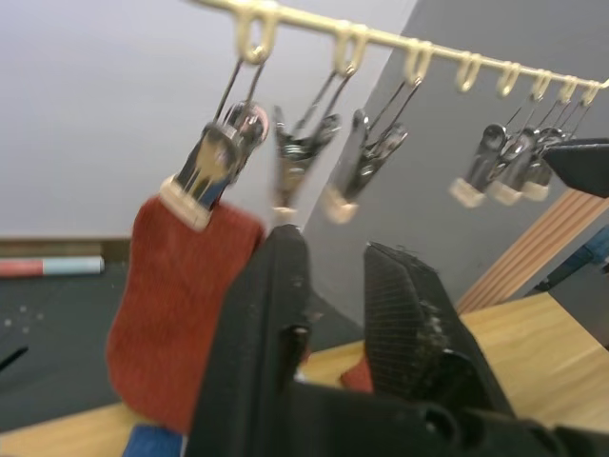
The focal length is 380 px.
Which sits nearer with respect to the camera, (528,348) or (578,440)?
(578,440)

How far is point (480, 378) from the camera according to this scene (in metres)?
0.07

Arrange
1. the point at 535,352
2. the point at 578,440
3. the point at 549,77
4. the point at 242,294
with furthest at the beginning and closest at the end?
the point at 535,352 > the point at 549,77 > the point at 242,294 > the point at 578,440

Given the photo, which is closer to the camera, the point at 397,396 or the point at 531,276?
the point at 397,396

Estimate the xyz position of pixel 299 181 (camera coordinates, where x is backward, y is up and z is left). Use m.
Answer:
(-0.179, 0.022, 0.003)

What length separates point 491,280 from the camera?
578mm

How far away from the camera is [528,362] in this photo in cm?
37.4

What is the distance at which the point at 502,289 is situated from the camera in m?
0.49

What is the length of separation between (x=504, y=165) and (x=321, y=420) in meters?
0.22

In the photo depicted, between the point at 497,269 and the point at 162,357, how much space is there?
524mm

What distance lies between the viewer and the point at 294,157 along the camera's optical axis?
16.9 centimetres

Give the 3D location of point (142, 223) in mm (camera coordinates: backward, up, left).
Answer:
(-168, 2, 73)

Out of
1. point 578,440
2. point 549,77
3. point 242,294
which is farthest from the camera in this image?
point 549,77

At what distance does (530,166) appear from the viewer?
22.1 cm

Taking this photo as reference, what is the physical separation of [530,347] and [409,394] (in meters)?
0.40

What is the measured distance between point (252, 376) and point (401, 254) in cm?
4.7

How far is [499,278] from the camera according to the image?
1.863ft

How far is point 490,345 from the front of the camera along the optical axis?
38.6 centimetres

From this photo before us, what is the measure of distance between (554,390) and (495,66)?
1.033 ft

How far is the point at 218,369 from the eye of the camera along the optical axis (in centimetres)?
6.7

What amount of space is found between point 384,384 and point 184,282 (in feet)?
0.41

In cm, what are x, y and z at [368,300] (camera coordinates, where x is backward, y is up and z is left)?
(-9.7, -1.9, -1.7)

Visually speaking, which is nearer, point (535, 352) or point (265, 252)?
point (265, 252)
